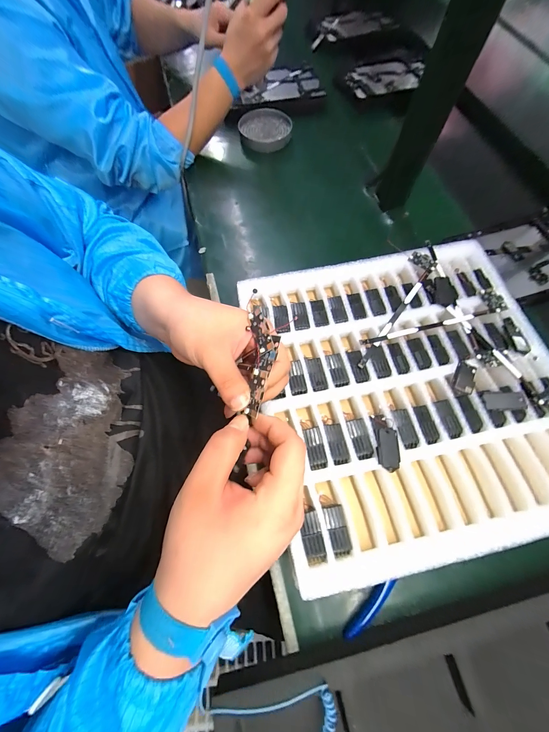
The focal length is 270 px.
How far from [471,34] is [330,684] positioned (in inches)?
28.63

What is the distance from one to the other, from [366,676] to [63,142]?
872 millimetres

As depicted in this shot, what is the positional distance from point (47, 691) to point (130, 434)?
0.184 m

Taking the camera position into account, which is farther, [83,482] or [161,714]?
[83,482]

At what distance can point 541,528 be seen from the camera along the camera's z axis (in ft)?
0.808

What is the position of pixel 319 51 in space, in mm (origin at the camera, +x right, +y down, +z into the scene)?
(136, -961, 814)

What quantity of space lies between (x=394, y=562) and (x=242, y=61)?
80.7 cm

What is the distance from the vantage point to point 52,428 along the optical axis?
213 mm

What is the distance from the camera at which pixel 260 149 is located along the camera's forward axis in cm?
58.3

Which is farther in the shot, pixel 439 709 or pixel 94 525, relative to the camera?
pixel 439 709

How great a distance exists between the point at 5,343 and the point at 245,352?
17.2 centimetres

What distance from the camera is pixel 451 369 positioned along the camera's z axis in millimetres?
306

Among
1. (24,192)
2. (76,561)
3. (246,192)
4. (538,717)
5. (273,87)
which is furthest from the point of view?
(273,87)

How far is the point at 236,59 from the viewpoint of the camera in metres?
0.501

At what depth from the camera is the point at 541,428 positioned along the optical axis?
11.09 inches

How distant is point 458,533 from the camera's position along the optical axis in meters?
0.250

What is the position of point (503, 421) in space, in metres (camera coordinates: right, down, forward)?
(0.246, 0.059, 0.286)

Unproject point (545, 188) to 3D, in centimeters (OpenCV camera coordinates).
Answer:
(62.1, -40.7, 61.0)

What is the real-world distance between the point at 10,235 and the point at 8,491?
188 mm

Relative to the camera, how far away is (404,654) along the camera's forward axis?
257 millimetres

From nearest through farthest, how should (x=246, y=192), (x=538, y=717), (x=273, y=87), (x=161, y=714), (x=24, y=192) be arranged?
(x=161, y=714) → (x=24, y=192) → (x=538, y=717) → (x=246, y=192) → (x=273, y=87)

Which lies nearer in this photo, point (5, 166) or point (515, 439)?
point (5, 166)

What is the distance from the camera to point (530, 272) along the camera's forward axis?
45.3 centimetres
